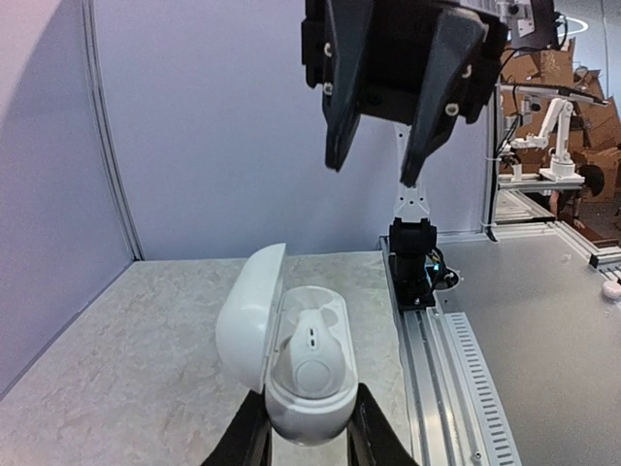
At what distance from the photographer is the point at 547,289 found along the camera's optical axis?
53.6cm

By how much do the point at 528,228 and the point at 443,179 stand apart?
0.31 metres

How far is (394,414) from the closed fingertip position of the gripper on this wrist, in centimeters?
35.0

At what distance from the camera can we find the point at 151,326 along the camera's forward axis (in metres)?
0.60

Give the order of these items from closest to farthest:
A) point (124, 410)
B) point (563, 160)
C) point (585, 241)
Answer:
point (124, 410) < point (585, 241) < point (563, 160)

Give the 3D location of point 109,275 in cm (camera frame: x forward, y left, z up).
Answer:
(82.1, 56.7, -13.2)

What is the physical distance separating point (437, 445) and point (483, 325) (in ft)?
0.81

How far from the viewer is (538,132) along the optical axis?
40.79 inches

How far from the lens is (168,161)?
831 mm

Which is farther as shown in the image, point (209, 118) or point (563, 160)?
point (563, 160)

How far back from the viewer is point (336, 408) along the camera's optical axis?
69mm

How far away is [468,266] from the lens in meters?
0.66

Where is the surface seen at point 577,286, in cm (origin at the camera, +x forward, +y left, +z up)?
(51.8, -55.6, -12.0)

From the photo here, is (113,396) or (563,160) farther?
(563,160)

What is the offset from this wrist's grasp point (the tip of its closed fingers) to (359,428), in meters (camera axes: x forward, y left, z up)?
(-0.022, -0.012, 0.004)

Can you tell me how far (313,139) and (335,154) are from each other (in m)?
0.69

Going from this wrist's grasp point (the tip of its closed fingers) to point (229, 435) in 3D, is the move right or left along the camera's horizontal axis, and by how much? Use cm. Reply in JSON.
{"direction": "left", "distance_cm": 1.9}

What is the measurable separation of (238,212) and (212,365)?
459 mm

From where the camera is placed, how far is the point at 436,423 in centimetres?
34.2

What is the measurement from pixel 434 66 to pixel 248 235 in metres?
0.81

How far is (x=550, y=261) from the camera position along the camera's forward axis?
2.038ft

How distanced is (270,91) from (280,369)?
75.4 centimetres

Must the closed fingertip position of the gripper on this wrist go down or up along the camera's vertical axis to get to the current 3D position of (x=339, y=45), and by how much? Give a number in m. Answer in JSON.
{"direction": "up", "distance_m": 0.120}

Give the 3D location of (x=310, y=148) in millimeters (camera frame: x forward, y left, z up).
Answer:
(775, -5, 193)

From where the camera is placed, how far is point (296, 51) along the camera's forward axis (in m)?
0.69

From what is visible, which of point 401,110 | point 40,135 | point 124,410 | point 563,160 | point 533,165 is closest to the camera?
point 401,110

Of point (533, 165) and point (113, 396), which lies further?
point (533, 165)
